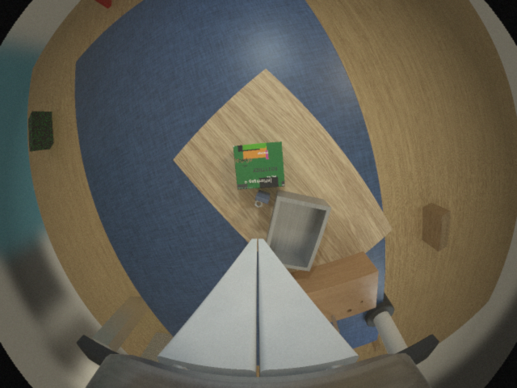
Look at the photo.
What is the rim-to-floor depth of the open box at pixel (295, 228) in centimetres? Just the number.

4.4

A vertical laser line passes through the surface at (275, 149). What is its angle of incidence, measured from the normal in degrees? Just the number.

0

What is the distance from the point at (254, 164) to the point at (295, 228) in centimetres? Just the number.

13.8

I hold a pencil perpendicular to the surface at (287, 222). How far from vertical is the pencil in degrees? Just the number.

0

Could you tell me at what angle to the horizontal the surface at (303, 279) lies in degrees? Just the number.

90

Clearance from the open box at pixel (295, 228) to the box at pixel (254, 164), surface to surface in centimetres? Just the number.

1.0

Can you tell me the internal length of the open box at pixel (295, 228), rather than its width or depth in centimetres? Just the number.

10.8

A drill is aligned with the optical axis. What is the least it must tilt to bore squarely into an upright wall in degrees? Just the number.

76

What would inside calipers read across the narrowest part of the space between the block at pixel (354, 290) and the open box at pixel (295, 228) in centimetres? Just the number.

3.0

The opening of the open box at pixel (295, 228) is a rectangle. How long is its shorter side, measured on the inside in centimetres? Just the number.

7.3

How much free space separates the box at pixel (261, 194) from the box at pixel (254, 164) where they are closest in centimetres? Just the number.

0.8

